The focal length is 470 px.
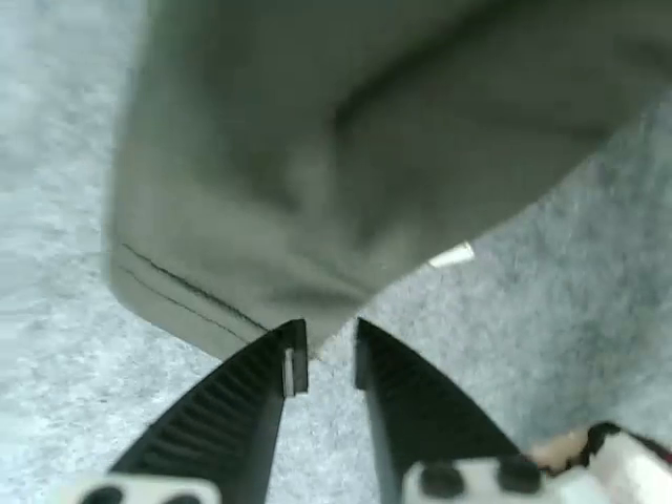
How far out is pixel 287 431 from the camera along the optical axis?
0.210 meters

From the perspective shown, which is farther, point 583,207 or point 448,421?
point 583,207

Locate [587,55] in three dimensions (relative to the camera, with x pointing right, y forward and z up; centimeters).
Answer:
(7.8, 14.6, 6.1)

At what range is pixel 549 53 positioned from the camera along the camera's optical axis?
14.4cm

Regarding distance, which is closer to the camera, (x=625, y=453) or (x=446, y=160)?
(x=446, y=160)

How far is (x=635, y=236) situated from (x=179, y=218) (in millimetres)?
167

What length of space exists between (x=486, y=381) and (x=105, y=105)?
0.181 metres

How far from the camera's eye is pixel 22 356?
0.576ft

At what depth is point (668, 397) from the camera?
228mm

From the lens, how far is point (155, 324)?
0.577ft

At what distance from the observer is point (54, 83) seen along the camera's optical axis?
13.4 centimetres

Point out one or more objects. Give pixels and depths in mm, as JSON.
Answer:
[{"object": "small white label", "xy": [450, 256], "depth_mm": 175}, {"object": "shirt", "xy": [315, 159], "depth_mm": 151}]

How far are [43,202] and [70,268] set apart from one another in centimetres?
2.4

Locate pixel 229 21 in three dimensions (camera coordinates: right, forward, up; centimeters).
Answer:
(-2.9, 13.2, 6.4)

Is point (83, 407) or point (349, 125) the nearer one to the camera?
point (349, 125)

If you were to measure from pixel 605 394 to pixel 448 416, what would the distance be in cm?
16.9

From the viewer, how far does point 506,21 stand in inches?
5.46

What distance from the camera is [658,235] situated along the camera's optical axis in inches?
7.15
